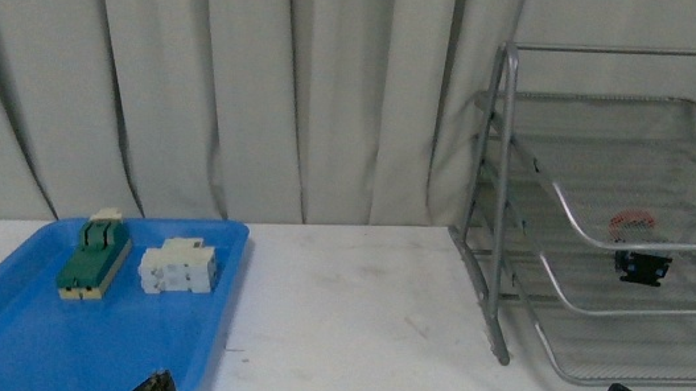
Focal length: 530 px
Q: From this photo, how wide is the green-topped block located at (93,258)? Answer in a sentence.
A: The span of the green-topped block located at (93,258) from edge to edge is 5.6 cm.
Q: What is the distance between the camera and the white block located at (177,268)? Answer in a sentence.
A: The estimated depth of the white block located at (177,268) from the camera is 57.1 cm.
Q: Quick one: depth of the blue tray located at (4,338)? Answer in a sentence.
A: The blue tray located at (4,338) appears at a camera distance of 51.5 cm.
